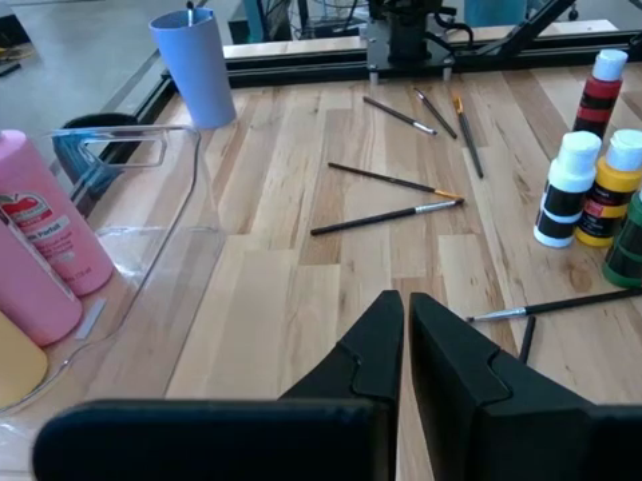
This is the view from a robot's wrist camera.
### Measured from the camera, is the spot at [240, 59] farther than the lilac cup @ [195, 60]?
Yes

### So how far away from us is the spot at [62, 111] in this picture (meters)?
2.87 m.

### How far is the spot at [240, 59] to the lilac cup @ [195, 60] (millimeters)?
It comes to 198 mm.

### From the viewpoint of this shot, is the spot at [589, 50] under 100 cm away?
Yes

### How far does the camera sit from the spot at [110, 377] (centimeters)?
Roughly 33 cm from the viewpoint.

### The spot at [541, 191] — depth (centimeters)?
Roughly 41 cm.

